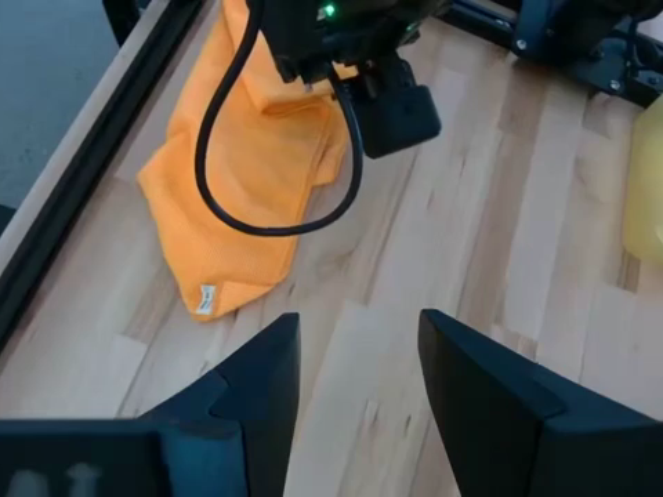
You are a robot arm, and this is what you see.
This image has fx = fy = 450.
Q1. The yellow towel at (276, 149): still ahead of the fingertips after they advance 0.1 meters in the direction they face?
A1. yep

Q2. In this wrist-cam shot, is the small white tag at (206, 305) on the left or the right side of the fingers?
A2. left

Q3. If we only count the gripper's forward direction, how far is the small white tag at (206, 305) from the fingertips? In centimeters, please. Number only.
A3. 21.2

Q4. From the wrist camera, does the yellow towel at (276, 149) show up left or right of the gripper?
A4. left

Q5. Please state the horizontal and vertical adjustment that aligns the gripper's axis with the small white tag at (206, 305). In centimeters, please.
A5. left by 9.5 and down by 9.9

